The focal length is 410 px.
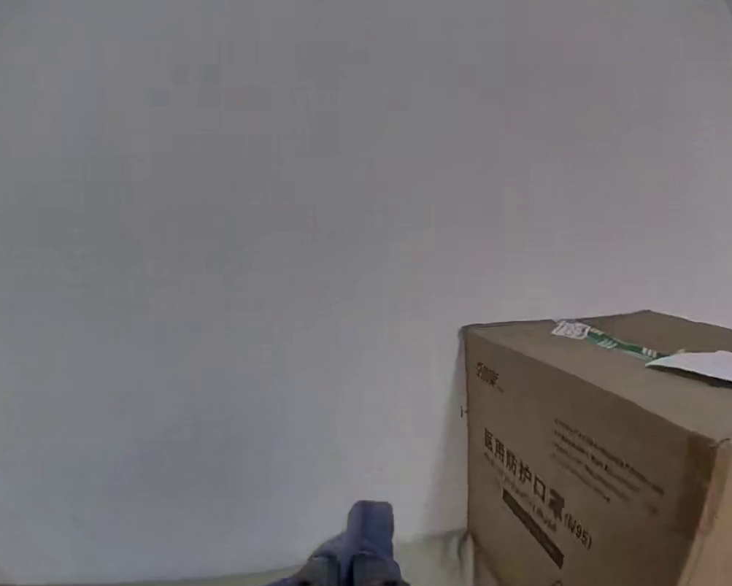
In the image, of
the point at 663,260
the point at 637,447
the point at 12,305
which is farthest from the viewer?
the point at 663,260

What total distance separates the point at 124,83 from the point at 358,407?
0.841 m

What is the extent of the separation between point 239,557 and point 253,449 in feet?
0.967

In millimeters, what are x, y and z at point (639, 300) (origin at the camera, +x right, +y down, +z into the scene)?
(720, -18, 955)

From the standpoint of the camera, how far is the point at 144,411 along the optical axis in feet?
2.449

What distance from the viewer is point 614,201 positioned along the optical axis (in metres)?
0.912

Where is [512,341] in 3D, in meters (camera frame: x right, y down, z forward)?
(0.261, 0.077, 0.707)

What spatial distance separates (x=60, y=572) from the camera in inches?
27.48

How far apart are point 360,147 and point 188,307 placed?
45.6cm

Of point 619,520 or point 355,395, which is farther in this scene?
point 355,395

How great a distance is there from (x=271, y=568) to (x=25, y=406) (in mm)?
694

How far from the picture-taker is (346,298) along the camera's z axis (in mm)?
814

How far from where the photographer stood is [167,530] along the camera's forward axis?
761mm

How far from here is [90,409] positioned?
0.722 m

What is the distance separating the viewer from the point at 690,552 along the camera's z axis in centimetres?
26.9

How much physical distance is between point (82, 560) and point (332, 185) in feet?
3.510

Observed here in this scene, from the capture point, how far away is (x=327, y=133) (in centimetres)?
78.4

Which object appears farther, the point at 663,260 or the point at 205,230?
the point at 663,260

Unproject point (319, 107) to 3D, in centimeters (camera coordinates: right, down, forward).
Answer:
(-8.5, -37.0, 77.8)

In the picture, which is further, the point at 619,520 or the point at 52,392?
the point at 52,392

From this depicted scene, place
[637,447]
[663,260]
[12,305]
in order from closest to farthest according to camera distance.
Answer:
1. [637,447]
2. [12,305]
3. [663,260]

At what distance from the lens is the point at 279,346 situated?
0.795 m

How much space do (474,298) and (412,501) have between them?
1.596ft
